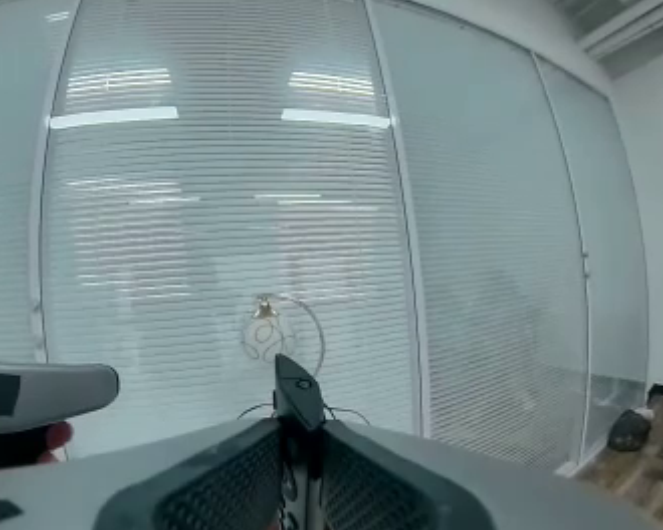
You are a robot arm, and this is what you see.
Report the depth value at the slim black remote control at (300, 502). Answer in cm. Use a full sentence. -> The range from the camera to the slim black remote control at (300, 502) is 9.4cm.
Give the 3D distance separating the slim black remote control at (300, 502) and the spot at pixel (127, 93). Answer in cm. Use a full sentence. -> The distance of the slim black remote control at (300, 502) from the spot at pixel (127, 93) is about 107.1cm.
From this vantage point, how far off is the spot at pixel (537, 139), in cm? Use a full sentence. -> The estimated depth of the spot at pixel (537, 139) from the camera is 127.6cm.
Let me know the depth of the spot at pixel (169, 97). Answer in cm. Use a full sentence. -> Relative to the camera, the spot at pixel (169, 97) sits at a depth of 77.7cm.
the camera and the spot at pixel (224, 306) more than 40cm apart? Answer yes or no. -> yes
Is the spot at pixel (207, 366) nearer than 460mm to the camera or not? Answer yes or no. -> no
